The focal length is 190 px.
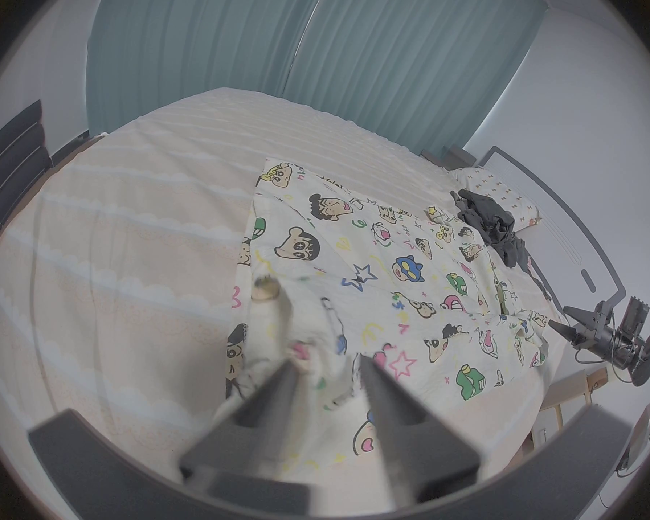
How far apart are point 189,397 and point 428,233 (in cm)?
40.8

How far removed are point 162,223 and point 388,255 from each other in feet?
0.85

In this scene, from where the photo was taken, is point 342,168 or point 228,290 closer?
point 228,290

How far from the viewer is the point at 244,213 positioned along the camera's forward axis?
0.20 m

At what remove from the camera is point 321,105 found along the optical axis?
1.08 m

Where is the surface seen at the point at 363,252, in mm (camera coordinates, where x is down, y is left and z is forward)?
(-9, -45, 215)

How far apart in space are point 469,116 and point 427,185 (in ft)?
5.04

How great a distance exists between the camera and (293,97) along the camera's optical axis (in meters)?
1.02

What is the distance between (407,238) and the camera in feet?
0.92

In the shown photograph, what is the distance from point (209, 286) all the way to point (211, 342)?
46 mm

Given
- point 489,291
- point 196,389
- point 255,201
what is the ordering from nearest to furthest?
1. point 196,389
2. point 255,201
3. point 489,291

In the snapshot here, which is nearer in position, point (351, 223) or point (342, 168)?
point (351, 223)

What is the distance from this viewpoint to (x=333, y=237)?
218 mm

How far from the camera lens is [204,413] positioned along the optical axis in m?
0.08

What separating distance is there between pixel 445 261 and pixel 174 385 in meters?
0.38

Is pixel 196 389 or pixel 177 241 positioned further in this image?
pixel 177 241

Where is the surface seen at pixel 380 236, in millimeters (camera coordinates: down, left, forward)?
(-32, -78, 254)

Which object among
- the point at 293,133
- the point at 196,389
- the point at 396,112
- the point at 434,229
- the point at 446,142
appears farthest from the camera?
the point at 446,142

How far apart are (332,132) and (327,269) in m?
0.63

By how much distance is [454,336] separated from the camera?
0.17 metres

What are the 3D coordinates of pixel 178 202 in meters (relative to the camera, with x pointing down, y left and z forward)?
(-0.065, 0.165, 0.175)

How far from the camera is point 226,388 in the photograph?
96mm

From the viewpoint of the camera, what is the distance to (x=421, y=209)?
0.41m
